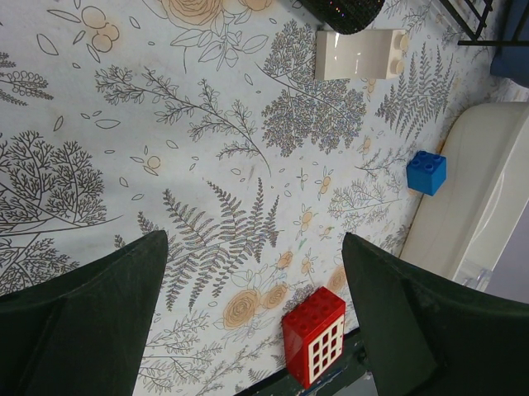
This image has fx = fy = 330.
Input: Scanning the photo from right to left, which object comes up first: the red block near (312, 327) or the blue block near (426, 168)?
Output: The blue block.
Input: When handing tools across in bottom-to-top image order, which of the red block near (312, 327) or the blue block near (426, 168) passes over last?
Output: The blue block.
Input: To put a marker next to the blue block near (426, 168) on the side nearest the red block near (312, 327), should it go on the left or right of the blue block near (426, 168) in the photo?
Output: Left.
